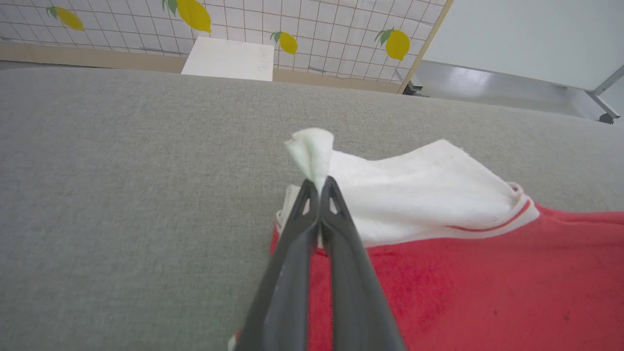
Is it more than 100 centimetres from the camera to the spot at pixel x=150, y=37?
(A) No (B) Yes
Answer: A
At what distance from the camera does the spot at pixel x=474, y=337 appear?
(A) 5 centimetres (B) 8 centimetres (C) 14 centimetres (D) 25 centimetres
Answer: C
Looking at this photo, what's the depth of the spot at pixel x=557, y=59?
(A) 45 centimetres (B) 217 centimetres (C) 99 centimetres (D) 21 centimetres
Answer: C
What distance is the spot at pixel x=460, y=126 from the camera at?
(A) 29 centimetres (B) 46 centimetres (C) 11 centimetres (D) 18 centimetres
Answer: A
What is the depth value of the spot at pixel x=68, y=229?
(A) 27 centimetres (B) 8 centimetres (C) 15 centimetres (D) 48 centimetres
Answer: C
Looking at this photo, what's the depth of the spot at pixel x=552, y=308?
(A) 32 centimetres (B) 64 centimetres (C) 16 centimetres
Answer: C
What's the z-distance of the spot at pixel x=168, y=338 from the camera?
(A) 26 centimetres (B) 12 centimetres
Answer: B
